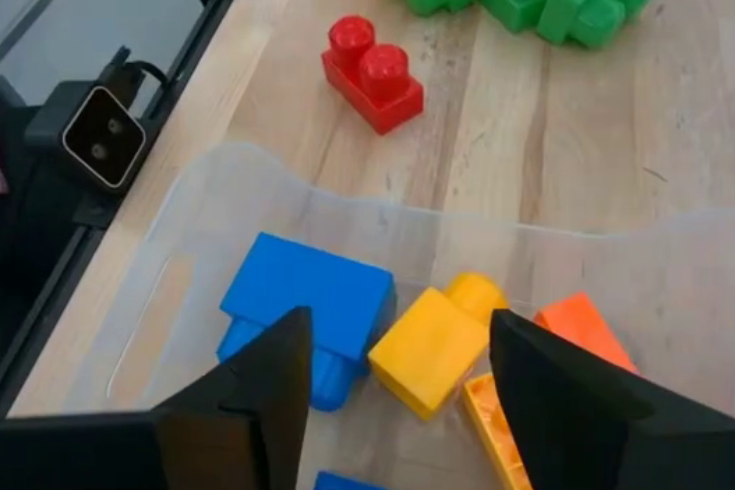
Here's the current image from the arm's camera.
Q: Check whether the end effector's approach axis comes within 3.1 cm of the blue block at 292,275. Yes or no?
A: no
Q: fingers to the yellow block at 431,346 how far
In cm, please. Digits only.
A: 6.3
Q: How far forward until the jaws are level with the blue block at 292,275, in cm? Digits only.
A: 7.5
